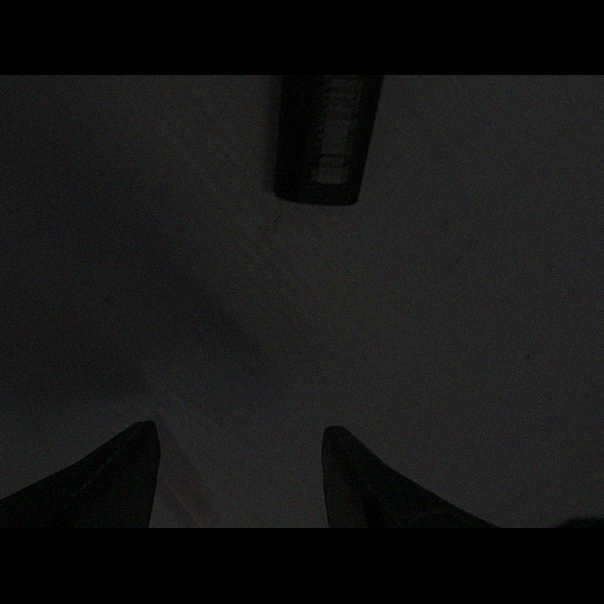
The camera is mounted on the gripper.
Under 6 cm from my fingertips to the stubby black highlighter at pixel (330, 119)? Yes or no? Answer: no
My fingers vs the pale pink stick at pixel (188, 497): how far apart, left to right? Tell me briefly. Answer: Around 1.8 cm left.
